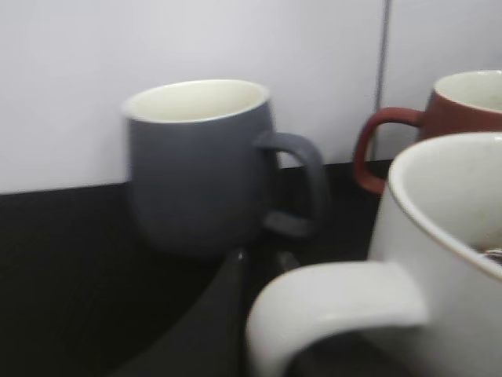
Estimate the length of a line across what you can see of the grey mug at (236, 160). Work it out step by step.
Real size: about 9.6 cm
Edge pixels: (130, 182), (313, 145)
Size in the image = sqrt((313 - 130)^2 + (182 - 145)^2) = 187 px
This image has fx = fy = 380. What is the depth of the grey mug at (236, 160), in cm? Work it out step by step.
Distance from the camera = focal length * real size / size in the image = 380 * 9.6 / 187 = 19.5 cm
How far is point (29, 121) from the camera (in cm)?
27.6
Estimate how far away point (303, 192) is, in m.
0.264
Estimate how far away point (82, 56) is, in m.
0.261
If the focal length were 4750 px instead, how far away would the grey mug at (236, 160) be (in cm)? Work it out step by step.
Distance from the camera = focal length * real size / size in the image = 4750 * 9.6 / 187 = 243.9 cm
